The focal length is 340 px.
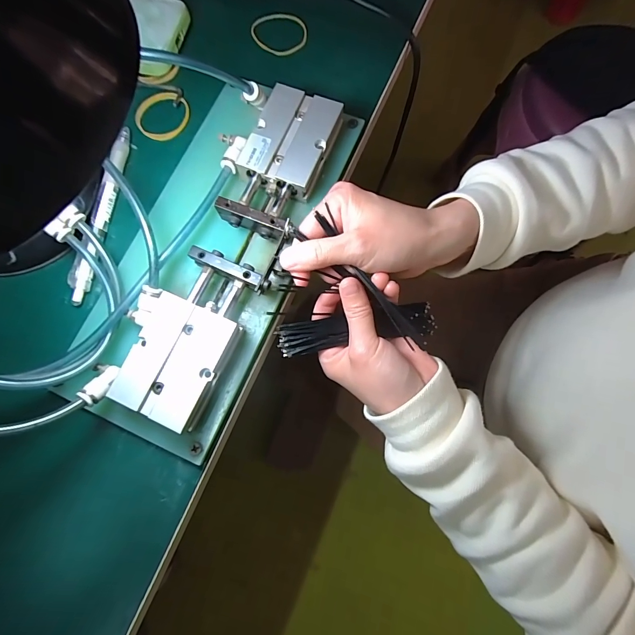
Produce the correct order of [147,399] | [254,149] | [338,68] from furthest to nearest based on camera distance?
1. [338,68]
2. [254,149]
3. [147,399]

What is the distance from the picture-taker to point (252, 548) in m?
1.05

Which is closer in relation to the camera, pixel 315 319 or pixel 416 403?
pixel 416 403

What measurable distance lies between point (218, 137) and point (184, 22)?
5.30 inches

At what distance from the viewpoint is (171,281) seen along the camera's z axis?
247mm

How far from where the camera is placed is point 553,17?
119.1 cm

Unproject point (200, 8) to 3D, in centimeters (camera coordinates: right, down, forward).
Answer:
(-10.8, -28.4, 31.3)

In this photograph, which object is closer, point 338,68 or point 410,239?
point 410,239

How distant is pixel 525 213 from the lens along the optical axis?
23.7cm

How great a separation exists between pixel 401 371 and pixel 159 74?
0.32 meters

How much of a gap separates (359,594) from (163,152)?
4.739ft

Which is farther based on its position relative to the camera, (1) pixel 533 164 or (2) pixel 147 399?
(1) pixel 533 164

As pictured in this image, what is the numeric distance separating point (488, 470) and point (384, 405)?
7.4cm

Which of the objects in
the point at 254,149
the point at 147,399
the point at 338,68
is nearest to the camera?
the point at 147,399

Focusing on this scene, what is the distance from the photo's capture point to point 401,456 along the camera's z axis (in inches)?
9.21

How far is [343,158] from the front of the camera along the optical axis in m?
0.26

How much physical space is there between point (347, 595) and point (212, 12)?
152.2 cm

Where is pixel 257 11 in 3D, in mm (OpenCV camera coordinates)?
(-54, -276, 307)

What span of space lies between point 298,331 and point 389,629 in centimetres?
141.3

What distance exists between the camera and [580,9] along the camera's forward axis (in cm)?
122.4

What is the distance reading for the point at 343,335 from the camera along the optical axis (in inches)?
10.01

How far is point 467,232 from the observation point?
22.8 cm

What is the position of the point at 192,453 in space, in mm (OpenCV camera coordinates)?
(-80, 87, 218)
